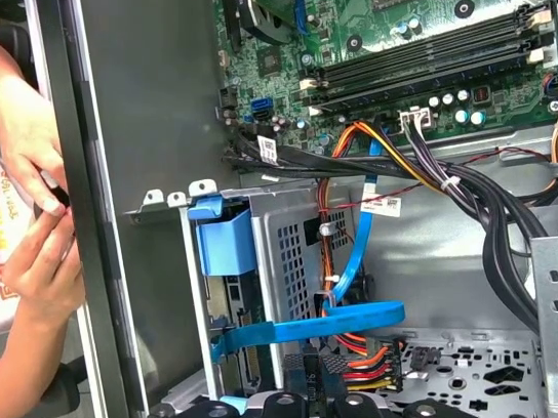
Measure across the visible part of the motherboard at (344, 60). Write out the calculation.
Physical span ≈ 24.7 cm
Edges: (218, 60), (557, 60)
Apparent span = 557 - 218 = 339 px
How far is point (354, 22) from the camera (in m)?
0.29
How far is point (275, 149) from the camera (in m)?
0.26
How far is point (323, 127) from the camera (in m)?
0.31
